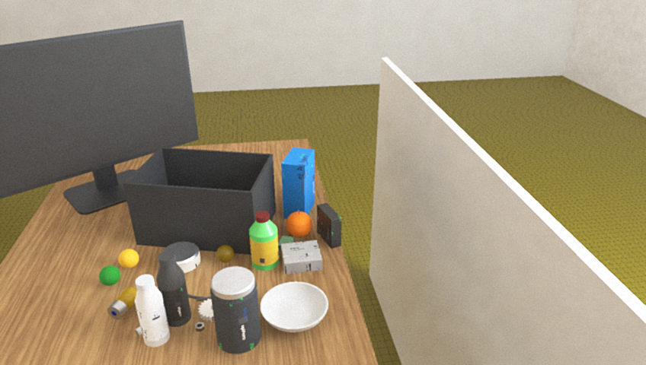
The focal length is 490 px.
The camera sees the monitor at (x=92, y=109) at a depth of 1301 mm.
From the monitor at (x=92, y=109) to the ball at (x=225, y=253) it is 558 mm.
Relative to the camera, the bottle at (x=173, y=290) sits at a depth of 915 mm.
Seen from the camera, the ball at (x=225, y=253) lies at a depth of 1112 mm.
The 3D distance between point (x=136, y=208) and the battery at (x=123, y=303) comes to 249 mm.
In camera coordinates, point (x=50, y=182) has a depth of 1298 mm.
